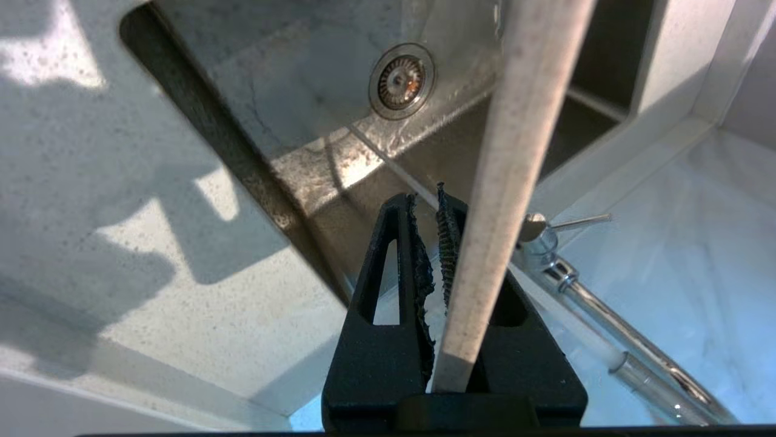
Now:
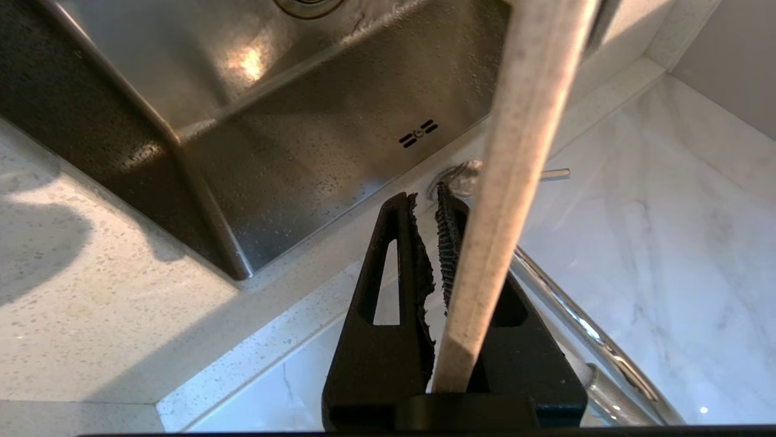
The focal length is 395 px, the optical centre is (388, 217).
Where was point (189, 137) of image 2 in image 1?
[314, 211]
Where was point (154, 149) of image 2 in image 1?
[291, 219]
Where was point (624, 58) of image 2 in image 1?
[667, 120]
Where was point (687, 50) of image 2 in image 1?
[731, 107]
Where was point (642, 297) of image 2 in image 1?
[711, 329]
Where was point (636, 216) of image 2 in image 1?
[697, 256]
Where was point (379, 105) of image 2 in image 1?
[453, 177]
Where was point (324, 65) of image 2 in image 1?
[410, 151]
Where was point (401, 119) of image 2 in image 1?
[471, 187]
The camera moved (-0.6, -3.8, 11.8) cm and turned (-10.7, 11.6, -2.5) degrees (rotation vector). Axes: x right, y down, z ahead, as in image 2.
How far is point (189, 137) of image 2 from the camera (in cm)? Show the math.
Same point in image 1: (314, 211)
Lens distortion: small
Corrected for the turn = (314, 211) rotated by (10.7, -11.6, 2.5) degrees = (226, 128)
Parallax in x = 226 - 189 = 37 px
Pixels from centre = 226 - 388 = -162 px
Depth = (focal length * move right - pixels from centre * move ahead) / parallax = (395 * (-0.6) - (-162) * 11.8) / 37 = (-237 - (-1911.6)) / 37 = 1674.6 / 37 = 45.3 cm
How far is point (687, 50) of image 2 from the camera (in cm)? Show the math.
Same point in image 1: (731, 107)
Lens distortion: small
Corrected for the turn = (731, 107) rotated by (10.7, -11.6, 2.5) degrees = (631, 57)
Parallax in x = 631 - 687 = -56 px
Pixels from centre = 631 - 388 = 243 px
Depth = (focal length * move right - pixels from centre * move ahead) / parallax = (395 * (-0.6) - 243 * 11.8) / (-56) = (-237 - 2867.4) / (-56) = -3104.4 / (-56) = 55.4 cm
